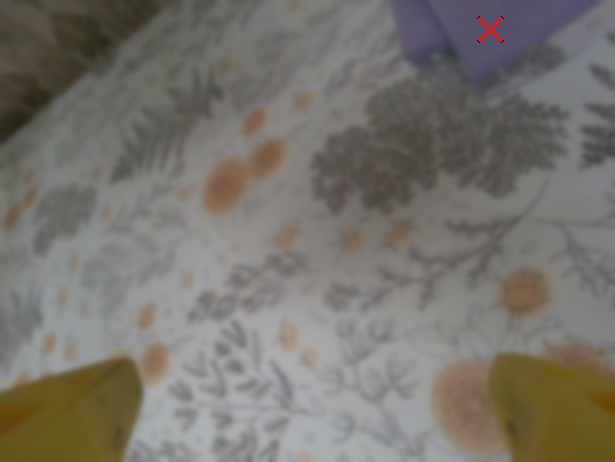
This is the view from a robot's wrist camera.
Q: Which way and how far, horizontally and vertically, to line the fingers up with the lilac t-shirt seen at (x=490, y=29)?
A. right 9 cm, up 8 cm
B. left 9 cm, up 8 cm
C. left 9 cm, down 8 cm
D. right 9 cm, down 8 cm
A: A
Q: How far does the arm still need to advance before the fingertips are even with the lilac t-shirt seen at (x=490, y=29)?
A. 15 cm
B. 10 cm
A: A
